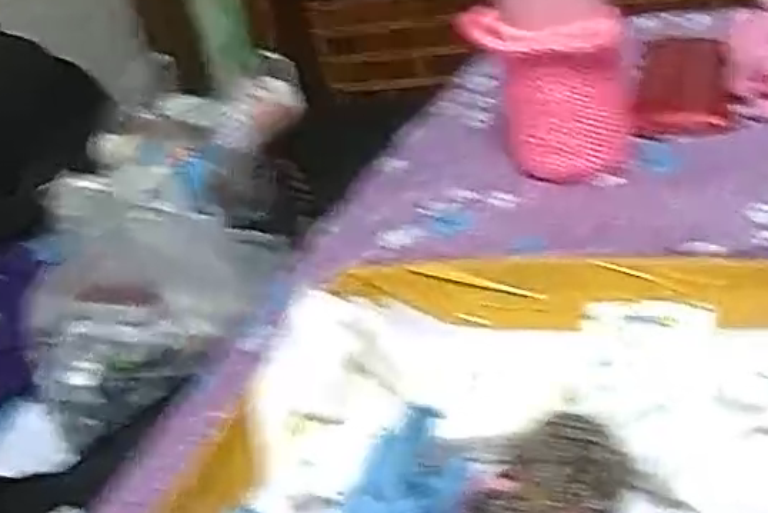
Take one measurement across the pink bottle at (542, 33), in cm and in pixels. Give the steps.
Real size ≈ 8.4 cm
Edges: (488, 51), (617, 10)
Apparent size = √((617 − 488)² + (51 − 10)²) = 135 px
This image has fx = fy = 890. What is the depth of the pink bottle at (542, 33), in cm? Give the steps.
Depth = focal length × real size / apparent size = 890 × 8.4 / 135 = 55.4 cm
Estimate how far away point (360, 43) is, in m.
1.437
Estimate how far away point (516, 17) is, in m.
0.522
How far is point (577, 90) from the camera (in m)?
0.532
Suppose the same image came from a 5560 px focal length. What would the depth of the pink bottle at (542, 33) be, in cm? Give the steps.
Depth = focal length × real size / apparent size = 5560 × 8.4 / 135 = 346.0 cm
